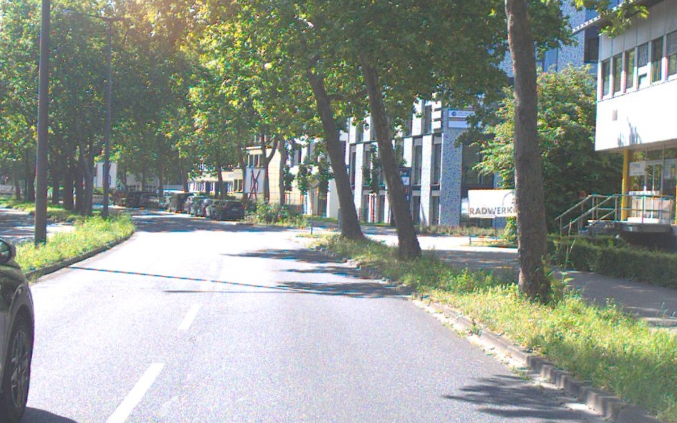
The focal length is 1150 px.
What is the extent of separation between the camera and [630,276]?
27503 mm

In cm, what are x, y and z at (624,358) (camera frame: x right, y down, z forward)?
(272, 132, 1084)

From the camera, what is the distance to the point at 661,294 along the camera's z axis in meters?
22.6

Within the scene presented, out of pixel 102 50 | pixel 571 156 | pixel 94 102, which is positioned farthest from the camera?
pixel 102 50

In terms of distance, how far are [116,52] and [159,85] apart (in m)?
3.37

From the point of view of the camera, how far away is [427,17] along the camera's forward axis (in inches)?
1030

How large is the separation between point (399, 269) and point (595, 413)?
1736 centimetres

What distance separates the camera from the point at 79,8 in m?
67.1

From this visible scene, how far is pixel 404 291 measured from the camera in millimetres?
20766

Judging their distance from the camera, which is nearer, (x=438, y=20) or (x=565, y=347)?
(x=565, y=347)

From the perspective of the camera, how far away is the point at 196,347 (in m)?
12.3

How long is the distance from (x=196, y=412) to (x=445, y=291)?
11199 millimetres

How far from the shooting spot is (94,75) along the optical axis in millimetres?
69097

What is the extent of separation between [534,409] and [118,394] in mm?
3372

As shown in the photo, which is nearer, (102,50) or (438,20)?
(438,20)

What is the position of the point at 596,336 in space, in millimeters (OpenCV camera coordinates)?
(2889, 1339, 12818)

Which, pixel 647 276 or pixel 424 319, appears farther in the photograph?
pixel 647 276

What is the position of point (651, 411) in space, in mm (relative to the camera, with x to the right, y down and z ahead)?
(2313, 1411, 8454)

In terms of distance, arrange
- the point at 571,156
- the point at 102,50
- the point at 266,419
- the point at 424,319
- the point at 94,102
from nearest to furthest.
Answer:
the point at 266,419 < the point at 424,319 < the point at 571,156 < the point at 94,102 < the point at 102,50

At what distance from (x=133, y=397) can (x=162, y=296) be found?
9590 mm

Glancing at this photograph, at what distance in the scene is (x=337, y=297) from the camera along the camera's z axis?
19.8 meters

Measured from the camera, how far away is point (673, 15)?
38.0 m

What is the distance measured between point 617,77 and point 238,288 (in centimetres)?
2757
